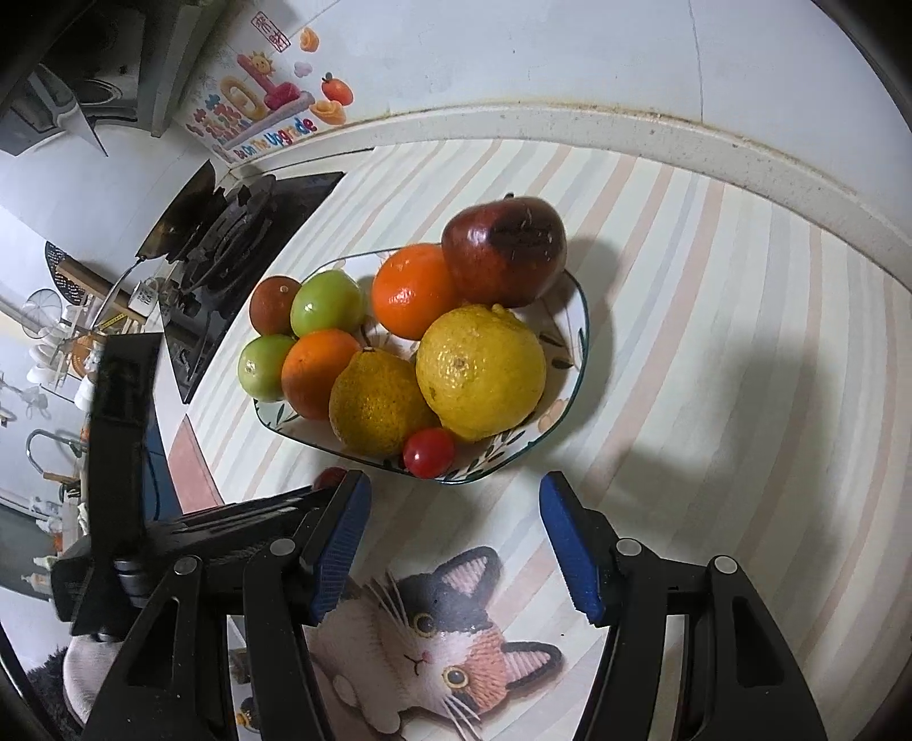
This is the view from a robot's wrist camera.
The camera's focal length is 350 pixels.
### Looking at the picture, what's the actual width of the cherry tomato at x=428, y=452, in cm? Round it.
3 cm, roughly.

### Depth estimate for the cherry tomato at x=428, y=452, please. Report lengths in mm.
167 mm.

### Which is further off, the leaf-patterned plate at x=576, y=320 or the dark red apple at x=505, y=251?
That would be the leaf-patterned plate.

